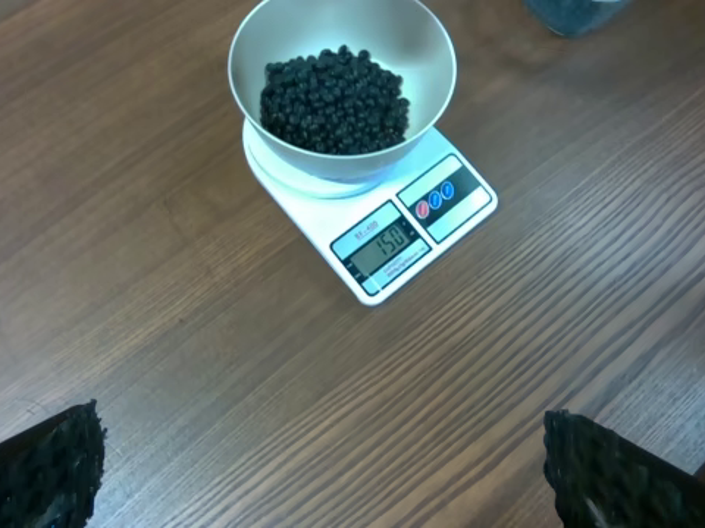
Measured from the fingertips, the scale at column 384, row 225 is 30.9 centimeters away.
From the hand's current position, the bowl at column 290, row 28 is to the left.
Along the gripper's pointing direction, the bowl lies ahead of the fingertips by 36.5 centimeters.
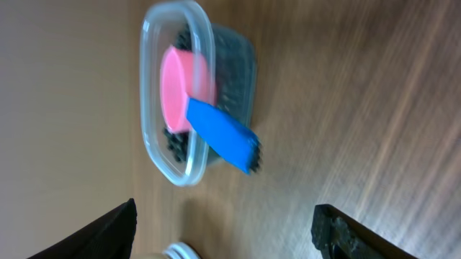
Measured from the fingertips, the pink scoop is 14.5 centimeters away.
